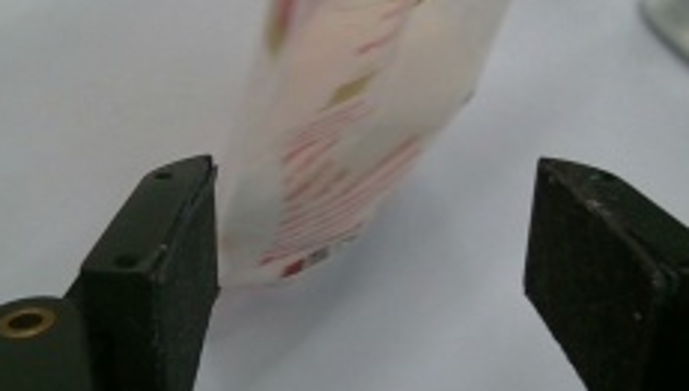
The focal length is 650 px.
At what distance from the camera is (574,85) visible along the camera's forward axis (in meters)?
0.305

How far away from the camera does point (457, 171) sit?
26.4 centimetres

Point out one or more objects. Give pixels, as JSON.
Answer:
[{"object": "pouch", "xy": [380, 64]}]

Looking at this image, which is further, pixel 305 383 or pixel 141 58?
pixel 141 58

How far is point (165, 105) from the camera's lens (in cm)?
24.4

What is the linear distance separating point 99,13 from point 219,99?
0.205 ft

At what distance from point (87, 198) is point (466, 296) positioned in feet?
0.454

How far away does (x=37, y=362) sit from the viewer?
63 millimetres

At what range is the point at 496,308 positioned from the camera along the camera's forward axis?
0.238 m

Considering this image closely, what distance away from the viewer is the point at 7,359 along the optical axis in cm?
6.3

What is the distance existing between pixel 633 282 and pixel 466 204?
0.178 metres

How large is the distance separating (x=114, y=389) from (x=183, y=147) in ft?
0.553

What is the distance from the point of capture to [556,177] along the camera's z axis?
0.100 meters

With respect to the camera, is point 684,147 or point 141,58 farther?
point 684,147

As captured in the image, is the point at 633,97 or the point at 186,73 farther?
the point at 633,97

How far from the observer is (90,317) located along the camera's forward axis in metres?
0.074

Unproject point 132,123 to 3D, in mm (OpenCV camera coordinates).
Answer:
(-79, -27, 236)

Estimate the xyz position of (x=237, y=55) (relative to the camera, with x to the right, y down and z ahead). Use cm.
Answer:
(-4.4, -5.8, 26.4)
